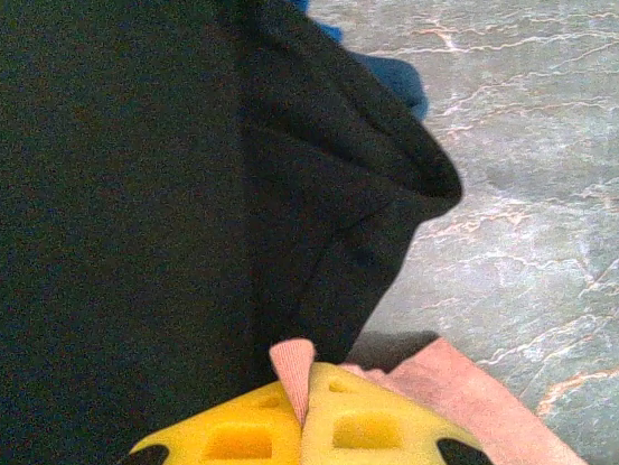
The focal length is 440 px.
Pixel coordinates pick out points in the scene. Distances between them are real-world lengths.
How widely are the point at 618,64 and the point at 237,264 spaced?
9.20 inches

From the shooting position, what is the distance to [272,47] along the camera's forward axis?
5.11 inches

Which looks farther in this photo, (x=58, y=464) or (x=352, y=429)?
(x=58, y=464)

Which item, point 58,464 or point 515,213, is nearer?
point 58,464

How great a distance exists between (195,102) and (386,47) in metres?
0.15

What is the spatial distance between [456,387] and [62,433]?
0.17 meters

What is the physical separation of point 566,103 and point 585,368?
0.448 feet

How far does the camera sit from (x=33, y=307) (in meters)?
0.11

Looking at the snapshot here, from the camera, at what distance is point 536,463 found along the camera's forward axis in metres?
0.21

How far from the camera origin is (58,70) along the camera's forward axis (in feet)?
0.33

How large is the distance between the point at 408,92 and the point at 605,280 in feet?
0.47

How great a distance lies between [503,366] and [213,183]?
0.19 m

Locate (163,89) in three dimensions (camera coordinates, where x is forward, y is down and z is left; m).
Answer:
(0.100, -0.033, 0.034)

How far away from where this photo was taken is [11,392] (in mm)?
108

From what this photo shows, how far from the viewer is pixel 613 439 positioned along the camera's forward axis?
0.761 feet

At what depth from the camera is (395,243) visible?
6.51 inches

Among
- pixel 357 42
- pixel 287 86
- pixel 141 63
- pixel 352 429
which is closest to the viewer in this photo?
pixel 352 429

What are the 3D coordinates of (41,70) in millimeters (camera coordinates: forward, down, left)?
(99, -38, 62)

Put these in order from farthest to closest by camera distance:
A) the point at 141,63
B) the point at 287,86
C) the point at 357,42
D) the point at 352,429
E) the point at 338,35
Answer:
the point at 357,42, the point at 338,35, the point at 287,86, the point at 141,63, the point at 352,429

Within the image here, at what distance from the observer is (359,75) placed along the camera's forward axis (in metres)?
0.16

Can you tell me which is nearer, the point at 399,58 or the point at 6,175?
the point at 6,175

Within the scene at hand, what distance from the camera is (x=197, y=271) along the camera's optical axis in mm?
106

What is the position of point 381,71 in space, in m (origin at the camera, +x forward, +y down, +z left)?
(0.205, -0.075, -0.033)
